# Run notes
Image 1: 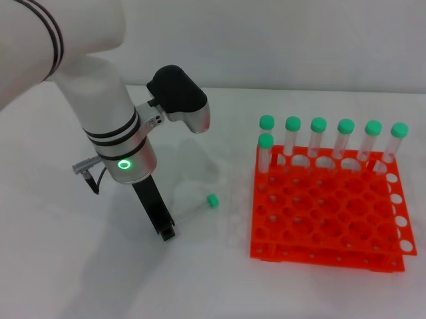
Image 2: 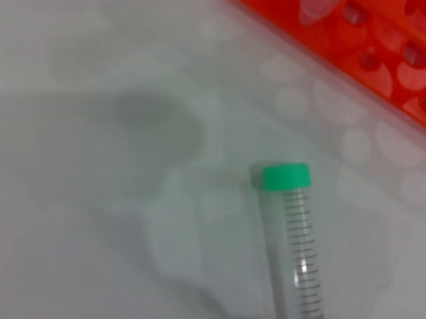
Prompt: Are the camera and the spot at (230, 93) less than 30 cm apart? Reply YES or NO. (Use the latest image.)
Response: YES

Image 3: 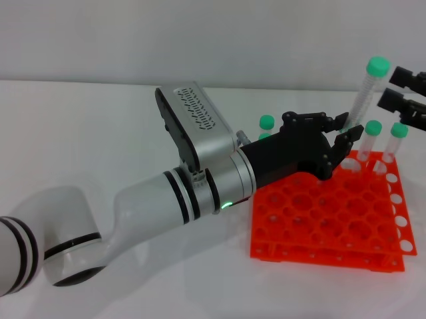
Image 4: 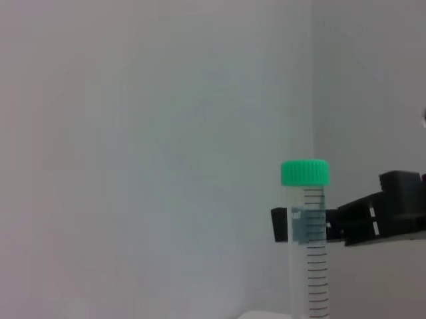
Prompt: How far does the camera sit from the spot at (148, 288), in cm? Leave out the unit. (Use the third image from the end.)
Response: 18.5

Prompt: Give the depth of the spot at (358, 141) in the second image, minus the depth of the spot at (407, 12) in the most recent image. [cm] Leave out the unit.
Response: -49.2

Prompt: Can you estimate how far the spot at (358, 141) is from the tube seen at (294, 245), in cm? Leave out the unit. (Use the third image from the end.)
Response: 6.2

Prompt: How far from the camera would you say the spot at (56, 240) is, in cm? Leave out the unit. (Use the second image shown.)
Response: 18.3

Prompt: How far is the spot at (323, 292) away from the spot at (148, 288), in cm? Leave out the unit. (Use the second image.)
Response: 8.3

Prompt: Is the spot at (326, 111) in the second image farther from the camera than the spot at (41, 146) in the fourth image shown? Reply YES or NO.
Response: NO

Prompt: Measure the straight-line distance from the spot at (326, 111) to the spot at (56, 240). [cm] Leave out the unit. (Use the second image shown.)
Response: 14.3

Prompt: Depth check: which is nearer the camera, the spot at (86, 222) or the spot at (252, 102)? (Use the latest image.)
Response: spot at (86, 222)

